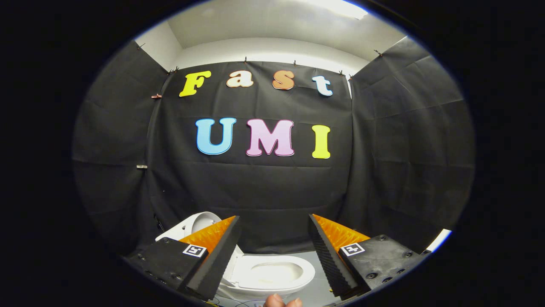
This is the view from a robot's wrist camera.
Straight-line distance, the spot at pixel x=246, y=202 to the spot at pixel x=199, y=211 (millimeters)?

405 mm.

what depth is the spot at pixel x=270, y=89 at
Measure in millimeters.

1041 mm.

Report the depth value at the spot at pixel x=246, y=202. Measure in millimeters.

944 mm.

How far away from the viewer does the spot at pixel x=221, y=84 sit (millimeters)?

991 mm.

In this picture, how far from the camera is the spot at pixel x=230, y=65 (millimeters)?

1016 mm.

